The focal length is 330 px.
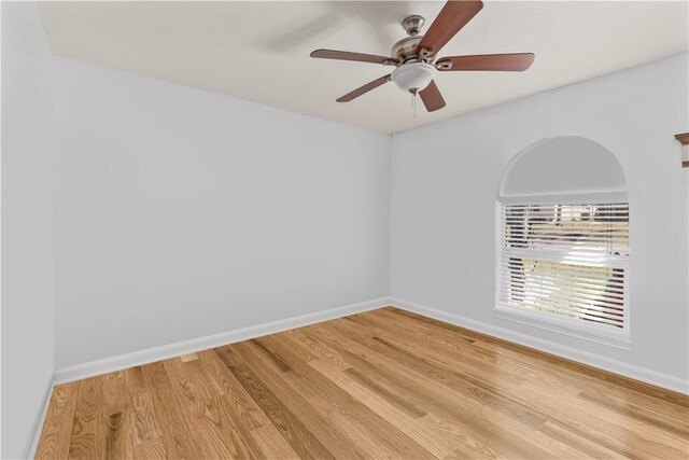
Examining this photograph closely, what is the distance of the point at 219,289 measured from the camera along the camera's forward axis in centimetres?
309

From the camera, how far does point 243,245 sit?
324cm

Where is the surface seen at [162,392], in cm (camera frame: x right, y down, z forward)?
(-127, 113, 227)

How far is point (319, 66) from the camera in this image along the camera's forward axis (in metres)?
2.50

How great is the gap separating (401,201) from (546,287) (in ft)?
6.43

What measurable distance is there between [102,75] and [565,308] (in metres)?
4.33

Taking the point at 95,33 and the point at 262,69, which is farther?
the point at 262,69

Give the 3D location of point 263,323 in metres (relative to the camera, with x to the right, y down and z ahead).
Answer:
(-0.84, 0.97, 3.37)

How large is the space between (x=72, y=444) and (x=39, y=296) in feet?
2.73

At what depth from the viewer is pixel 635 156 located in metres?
2.48

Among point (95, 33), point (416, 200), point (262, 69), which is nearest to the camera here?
point (95, 33)

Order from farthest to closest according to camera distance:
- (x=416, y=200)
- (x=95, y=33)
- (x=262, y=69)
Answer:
(x=416, y=200) → (x=262, y=69) → (x=95, y=33)

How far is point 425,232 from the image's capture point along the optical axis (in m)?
4.06

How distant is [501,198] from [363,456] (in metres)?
2.72

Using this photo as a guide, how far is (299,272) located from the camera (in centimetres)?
364

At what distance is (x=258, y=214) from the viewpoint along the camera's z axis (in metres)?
3.34

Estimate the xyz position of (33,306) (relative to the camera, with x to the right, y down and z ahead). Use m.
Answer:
(-1.65, 0.41, 1.73)

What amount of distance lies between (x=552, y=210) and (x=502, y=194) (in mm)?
491

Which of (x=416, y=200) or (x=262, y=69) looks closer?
(x=262, y=69)

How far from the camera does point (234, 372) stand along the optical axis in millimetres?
2561

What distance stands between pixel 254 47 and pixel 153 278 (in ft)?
6.57

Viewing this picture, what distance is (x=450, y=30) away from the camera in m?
1.54
